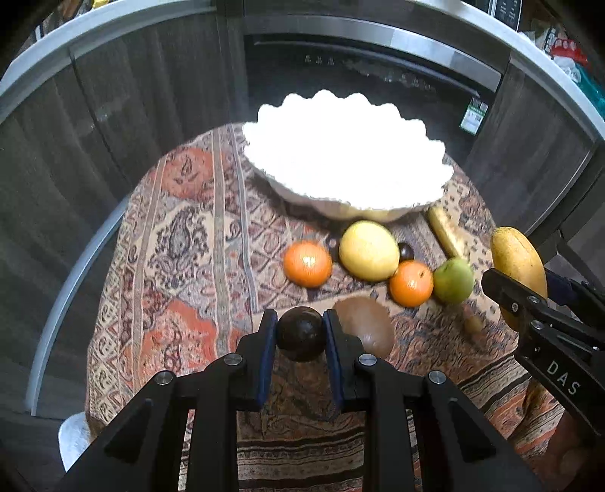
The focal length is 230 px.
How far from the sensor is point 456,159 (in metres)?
0.440

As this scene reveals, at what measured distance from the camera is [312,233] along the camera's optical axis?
0.883ft

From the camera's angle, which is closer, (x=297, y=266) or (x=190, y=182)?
(x=297, y=266)

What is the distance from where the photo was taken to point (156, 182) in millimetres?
315

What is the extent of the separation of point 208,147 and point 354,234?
0.310 meters

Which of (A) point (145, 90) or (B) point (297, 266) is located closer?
(B) point (297, 266)

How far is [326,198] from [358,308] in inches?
3.97

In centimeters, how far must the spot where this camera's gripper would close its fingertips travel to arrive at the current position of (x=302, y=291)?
10.2

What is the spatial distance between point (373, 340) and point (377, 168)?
10.47 inches

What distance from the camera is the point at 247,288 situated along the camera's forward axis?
0.231m

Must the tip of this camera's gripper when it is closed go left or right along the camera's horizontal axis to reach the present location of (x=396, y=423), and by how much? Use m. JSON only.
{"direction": "right", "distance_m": 0.026}

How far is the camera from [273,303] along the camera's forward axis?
22.4 cm

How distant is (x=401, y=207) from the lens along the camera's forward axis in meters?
0.203

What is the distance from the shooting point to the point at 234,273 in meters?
0.240

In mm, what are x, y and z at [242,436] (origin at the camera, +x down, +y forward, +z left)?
(158, 156, 50)

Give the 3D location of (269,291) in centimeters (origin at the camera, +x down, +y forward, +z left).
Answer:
(3.4, 23.1, 3.0)

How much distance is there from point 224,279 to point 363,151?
29.2 centimetres

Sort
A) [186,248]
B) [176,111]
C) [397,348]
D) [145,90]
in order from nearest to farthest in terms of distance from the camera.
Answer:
1. [397,348]
2. [186,248]
3. [145,90]
4. [176,111]

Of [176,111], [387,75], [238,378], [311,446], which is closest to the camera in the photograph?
[238,378]

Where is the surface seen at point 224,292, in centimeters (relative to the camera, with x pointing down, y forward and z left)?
(3.5, 22.7, 7.6)

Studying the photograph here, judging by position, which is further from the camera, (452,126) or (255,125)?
(452,126)

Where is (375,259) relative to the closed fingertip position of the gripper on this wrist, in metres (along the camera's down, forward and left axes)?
(-0.033, 0.074, -0.069)

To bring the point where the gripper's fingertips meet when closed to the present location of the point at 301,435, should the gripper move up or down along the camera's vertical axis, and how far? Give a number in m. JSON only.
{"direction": "down", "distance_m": 0.119}

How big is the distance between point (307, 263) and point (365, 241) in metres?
0.056

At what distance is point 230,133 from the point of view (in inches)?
15.06

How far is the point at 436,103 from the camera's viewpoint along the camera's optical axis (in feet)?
1.165

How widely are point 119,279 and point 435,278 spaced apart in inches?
14.52
